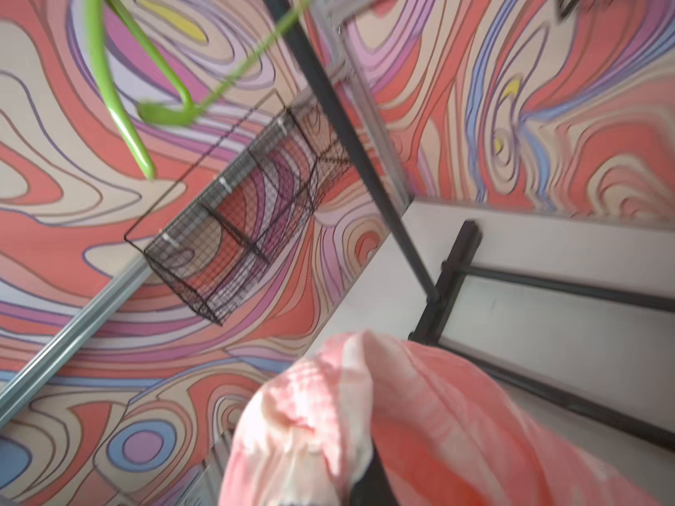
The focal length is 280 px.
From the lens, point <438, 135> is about 629 mm away.
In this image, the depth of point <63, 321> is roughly 429 mm.
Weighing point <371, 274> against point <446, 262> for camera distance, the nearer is point <446, 262>.
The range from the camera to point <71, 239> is 414 mm.
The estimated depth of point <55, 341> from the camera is 414 mm.
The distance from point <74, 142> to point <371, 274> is 581 mm.
